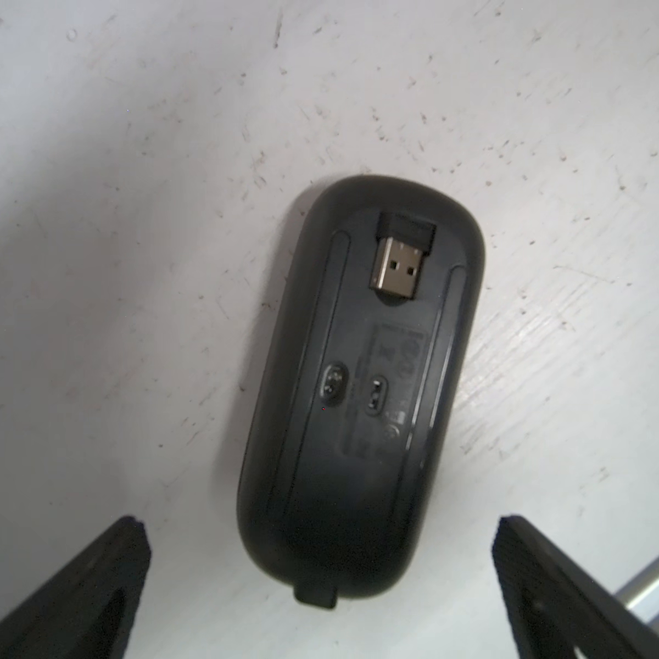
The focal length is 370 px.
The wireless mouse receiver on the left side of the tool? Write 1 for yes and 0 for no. 0
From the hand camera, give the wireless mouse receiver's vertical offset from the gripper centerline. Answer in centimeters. 5.5 up
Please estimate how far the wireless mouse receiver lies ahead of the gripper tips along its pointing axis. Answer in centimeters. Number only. 3.0
